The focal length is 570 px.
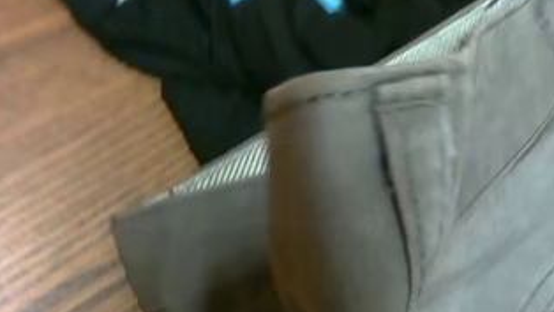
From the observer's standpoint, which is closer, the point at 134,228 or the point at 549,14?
the point at 134,228

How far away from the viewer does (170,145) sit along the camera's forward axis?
0.231m

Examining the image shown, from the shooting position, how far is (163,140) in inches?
9.06

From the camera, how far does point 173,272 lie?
8.00 inches

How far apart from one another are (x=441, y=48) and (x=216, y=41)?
0.289 feet

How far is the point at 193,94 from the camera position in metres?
0.229

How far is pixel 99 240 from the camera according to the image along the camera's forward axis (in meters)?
0.212

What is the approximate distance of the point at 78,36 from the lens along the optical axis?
23.1 cm

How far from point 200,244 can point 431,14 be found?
0.126 metres

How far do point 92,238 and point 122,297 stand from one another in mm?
23

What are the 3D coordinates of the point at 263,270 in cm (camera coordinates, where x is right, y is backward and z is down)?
(-0.4, -19.3, 3.8)

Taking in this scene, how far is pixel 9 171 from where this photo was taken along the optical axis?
8.26 inches

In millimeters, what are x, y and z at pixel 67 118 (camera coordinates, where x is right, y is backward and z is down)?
(-75, -221, -14)

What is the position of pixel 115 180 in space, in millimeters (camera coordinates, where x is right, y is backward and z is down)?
(-58, -220, 9)

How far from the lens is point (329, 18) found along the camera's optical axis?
218mm

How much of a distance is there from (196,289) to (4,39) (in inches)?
4.52

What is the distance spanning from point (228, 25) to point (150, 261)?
0.094m

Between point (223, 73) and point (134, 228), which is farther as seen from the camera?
point (223, 73)

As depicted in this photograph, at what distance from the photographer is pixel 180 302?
20.2cm

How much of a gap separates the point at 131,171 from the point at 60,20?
0.065 metres
